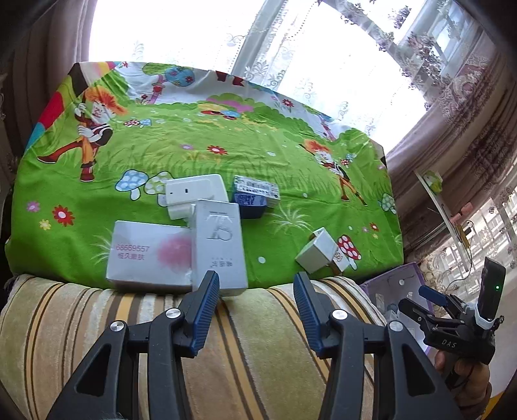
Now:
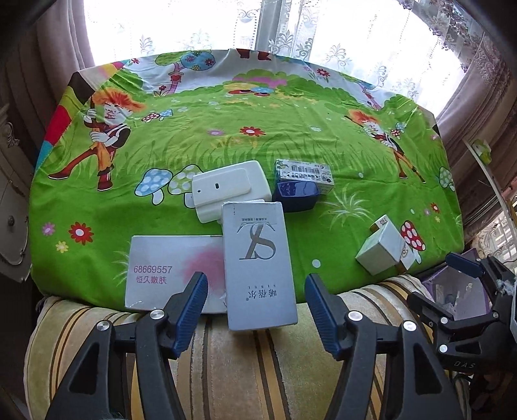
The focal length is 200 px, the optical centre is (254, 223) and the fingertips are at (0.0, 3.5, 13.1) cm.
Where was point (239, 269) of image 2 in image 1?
[205, 247]
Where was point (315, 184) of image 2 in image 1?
[265, 198]
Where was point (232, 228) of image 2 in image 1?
[202, 217]
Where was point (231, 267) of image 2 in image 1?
[199, 246]
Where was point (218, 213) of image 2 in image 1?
[185, 212]
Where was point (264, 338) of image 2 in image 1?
[220, 306]
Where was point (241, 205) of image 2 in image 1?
[209, 202]
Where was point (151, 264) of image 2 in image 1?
[131, 244]
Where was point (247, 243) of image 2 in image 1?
[213, 228]
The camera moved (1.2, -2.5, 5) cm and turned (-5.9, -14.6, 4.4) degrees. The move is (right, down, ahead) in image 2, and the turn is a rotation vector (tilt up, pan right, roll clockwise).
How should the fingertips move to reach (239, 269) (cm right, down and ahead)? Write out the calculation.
Match in image 1: (205, 247)
Lens distortion: small
With the camera's turn undone = (205, 247) rotated by (5.9, 14.6, -4.4) degrees = (258, 227)
Parallax in y = 227 - 269 = -42 px
Pixels from centre = 227 - 223 = 4 px
Depth = (focal length * move down - pixels from centre * move ahead) / parallax = (200 * (-2.5) - 4 * 5) / (-42) = (-500 - 20) / (-42) = -520 / (-42) = 12.4 cm
Right of the camera = (x - centre x) * depth / focal length = (239 - 254) * 12.4 / 200 = -0.9 cm
Down from the camera = (y - centre y) * depth / focal length = (269 - 223) * 12.4 / 200 = 2.9 cm
Offset = (right, down, depth) - fingertips = (-0.9, 2.9, 12.4) - (0.0, 3.5, 13.1) = (-0.9, -0.6, -0.7) cm
Between the fingers? yes
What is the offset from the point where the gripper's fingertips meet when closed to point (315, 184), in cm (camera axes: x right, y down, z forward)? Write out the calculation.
Match in image 1: (265, 198)
Lens distortion: too large to triangulate
Depth: about 22.5 cm
Right of the camera: about 7.2 cm
Down from the camera: about -4.6 cm
Offset = (right, down, depth) - fingertips = (7.2, -4.6, 22.5) - (0.0, 3.5, 13.1) = (7.2, -8.1, 9.4) cm
Between the fingers? no
